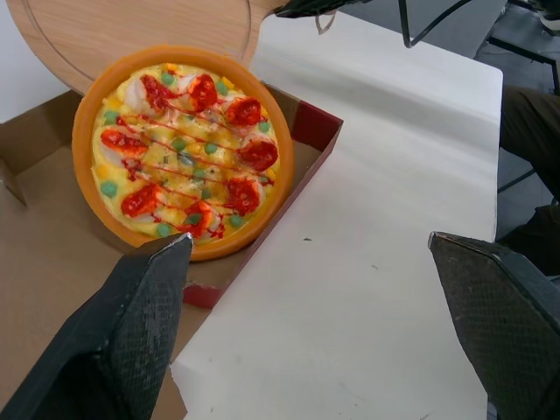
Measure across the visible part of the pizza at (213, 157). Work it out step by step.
Actual size: about 13.6 cm
Edges: (92, 139), (280, 167)
Apparent size = sqrt((280 - 92)^2 + (167 - 139)^2) = 190 px
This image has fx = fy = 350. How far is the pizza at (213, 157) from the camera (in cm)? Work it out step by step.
Distance from the camera = focal length * actual size / apparent size = 350 * 13.6 / 190 = 25.1 cm
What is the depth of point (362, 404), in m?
0.22
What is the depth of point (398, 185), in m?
0.35
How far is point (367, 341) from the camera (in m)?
0.25
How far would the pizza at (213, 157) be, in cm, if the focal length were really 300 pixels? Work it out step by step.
Distance from the camera = focal length * actual size / apparent size = 300 * 13.6 / 190 = 21.5 cm
